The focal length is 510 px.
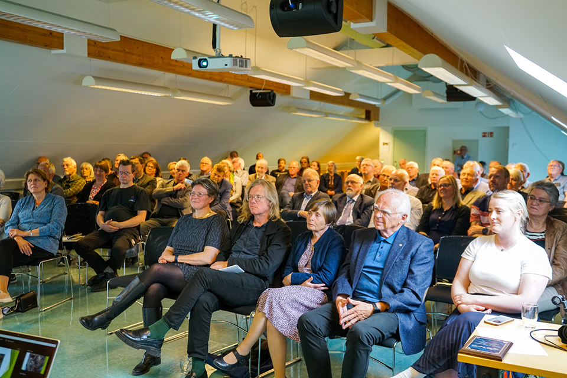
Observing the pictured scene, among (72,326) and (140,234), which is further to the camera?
(140,234)

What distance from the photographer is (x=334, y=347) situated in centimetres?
385

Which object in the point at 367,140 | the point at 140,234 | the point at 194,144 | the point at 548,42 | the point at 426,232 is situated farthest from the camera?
the point at 367,140

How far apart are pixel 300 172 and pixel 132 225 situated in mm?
7208

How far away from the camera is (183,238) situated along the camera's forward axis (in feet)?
12.7

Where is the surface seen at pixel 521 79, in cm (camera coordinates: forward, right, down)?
(484, 228, -105)

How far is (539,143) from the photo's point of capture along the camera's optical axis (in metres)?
13.9

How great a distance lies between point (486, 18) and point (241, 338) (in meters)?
2.88

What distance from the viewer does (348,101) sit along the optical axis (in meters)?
14.4

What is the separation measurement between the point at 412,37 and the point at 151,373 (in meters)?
4.92

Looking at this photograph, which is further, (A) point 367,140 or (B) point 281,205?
(A) point 367,140

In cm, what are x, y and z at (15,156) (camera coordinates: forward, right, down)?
(821, -435, -52)

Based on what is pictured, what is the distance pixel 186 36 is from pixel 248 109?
12.9 feet

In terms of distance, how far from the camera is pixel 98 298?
498 centimetres

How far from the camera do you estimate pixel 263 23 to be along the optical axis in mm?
8031

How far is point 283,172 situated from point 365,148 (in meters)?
7.30

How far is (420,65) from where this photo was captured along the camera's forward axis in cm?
576

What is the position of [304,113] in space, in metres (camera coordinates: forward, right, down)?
(11.88, 0.49, -1.78)

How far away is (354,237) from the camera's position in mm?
3268

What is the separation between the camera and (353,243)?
324 centimetres

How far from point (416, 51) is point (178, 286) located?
466cm

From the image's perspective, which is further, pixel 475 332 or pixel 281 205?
pixel 281 205

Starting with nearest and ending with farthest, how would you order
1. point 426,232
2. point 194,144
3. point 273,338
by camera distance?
point 273,338
point 426,232
point 194,144
